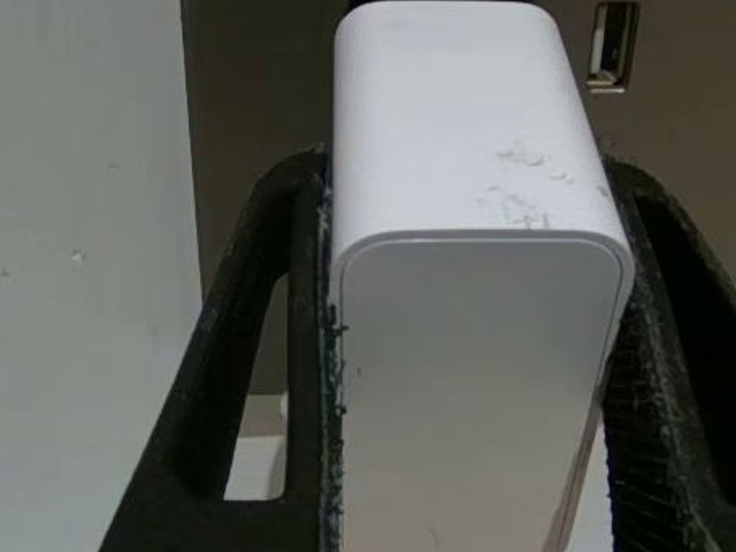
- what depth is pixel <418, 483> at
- 0.130 meters
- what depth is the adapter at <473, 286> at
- 0.111 meters
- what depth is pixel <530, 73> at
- 0.129 meters
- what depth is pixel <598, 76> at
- 0.155 meters
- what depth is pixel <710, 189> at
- 0.167 meters
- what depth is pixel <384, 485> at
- 0.130 meters
